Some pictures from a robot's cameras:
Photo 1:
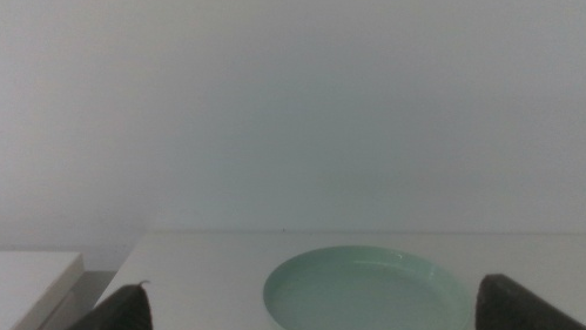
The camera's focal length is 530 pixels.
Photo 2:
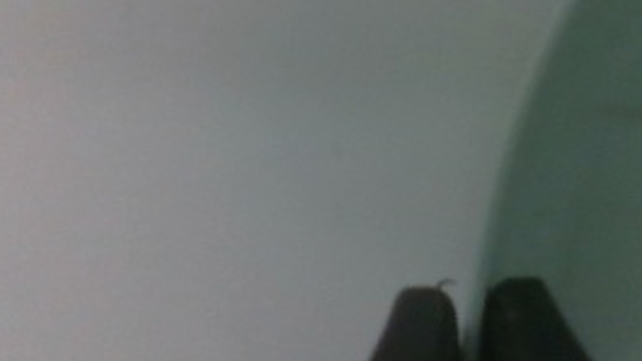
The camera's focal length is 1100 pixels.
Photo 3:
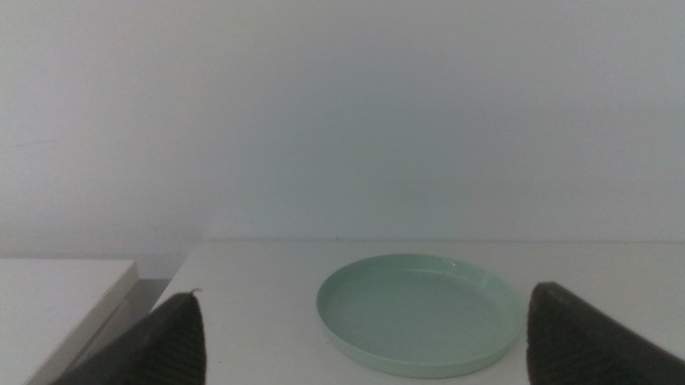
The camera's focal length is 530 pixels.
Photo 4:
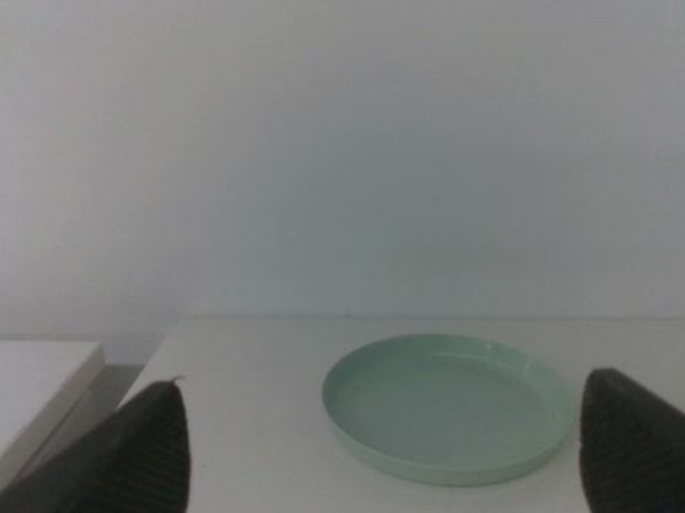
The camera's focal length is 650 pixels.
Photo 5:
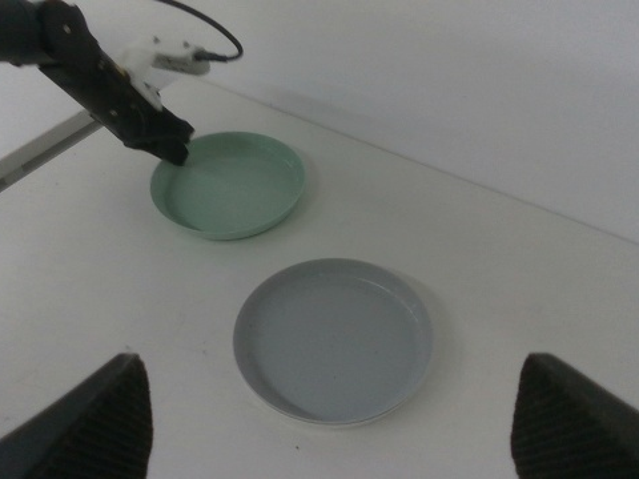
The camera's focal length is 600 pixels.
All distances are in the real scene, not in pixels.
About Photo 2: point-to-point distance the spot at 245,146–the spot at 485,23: 0.037m
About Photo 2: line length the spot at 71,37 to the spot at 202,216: 0.029m
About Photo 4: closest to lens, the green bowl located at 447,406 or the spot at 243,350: the green bowl located at 447,406
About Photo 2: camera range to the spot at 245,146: 0.148m
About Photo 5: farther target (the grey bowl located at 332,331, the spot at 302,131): the spot at 302,131
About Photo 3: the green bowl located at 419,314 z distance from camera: 0.501m
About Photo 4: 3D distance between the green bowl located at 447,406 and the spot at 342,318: 0.190m
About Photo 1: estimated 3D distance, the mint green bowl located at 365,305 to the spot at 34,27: 0.465m
